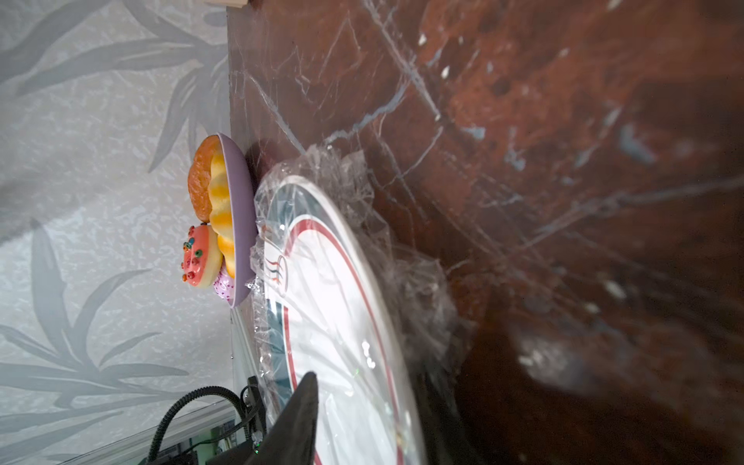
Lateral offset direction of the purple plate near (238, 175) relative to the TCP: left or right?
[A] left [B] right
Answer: A
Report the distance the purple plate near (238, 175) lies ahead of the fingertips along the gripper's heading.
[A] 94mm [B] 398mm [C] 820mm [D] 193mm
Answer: D
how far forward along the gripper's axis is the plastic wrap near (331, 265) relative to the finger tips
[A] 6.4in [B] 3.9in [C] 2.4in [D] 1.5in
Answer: D
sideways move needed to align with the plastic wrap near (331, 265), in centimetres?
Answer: 1.6cm left
